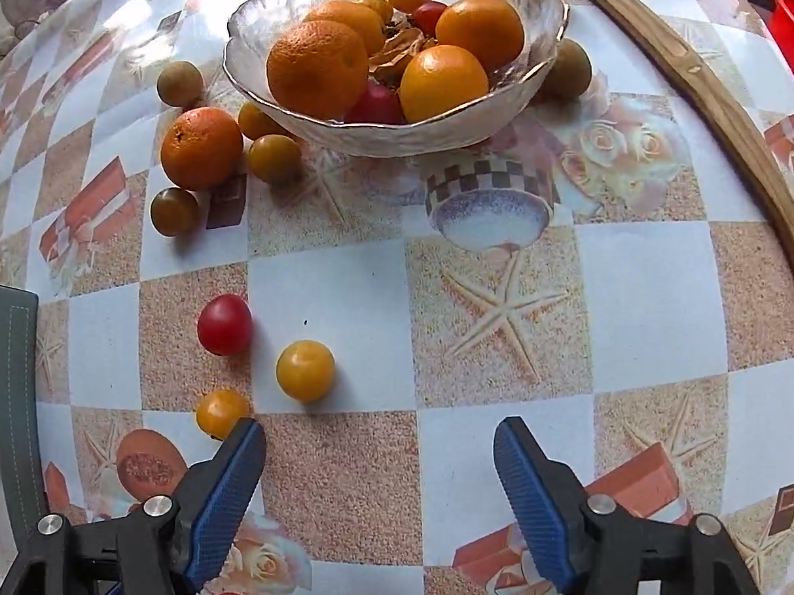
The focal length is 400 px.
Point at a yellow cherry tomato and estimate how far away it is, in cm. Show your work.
Pixel: (306, 363)
Edges: (305, 340), (305, 401)
Size in pixels = 401 − 340 = 61 px
Physical size ≈ 2.2 cm
Distance from the camera = focal length × physical size ÷ size in pixels = 400 × 2.2 ÷ 61 = 14.4 cm
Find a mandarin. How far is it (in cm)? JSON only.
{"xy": [317, 68], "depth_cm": 10.6}
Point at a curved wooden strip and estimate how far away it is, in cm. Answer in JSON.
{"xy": [655, 33], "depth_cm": 12.2}
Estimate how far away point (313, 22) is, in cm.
10.4
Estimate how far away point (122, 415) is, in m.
0.172
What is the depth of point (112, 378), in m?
0.175
